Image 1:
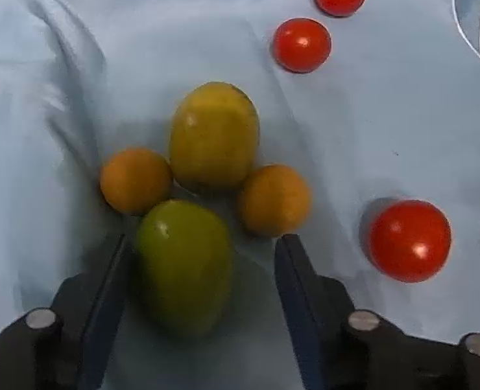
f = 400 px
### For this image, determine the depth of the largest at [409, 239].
130 millimetres from the camera.

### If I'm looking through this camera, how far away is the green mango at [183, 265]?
About 115 millimetres.

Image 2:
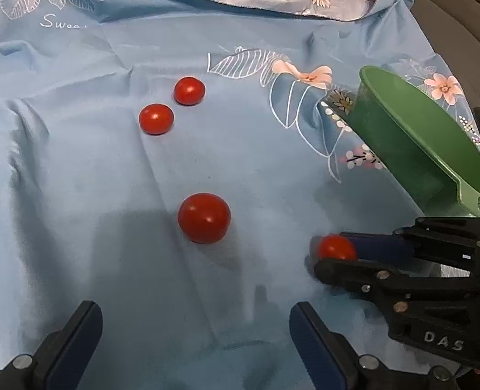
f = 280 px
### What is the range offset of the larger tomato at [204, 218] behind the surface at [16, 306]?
The larger tomato at [204, 218] is 66 millimetres farther back.

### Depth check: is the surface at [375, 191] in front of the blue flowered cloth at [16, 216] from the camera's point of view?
no

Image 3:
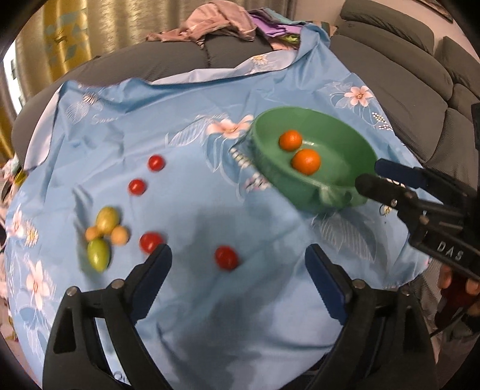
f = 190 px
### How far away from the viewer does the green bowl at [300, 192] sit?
206 millimetres or so.

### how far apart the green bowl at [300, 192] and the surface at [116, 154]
approx 309 millimetres

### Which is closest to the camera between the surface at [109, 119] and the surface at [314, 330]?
It looks like the surface at [314, 330] is nearer.

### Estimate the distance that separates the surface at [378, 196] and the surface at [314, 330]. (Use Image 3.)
That's roughly 161 millimetres.

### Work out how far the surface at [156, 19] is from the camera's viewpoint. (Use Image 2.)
Around 409 millimetres.

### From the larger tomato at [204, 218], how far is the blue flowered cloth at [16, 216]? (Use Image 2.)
Roughly 111 millimetres in a straight line.

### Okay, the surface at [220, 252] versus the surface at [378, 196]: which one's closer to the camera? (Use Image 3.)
Going with the surface at [378, 196].

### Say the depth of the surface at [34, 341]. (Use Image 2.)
Depth: 85 millimetres.

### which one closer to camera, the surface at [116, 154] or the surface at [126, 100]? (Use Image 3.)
The surface at [116, 154] sits closer.

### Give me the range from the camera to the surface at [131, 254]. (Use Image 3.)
About 202 millimetres.

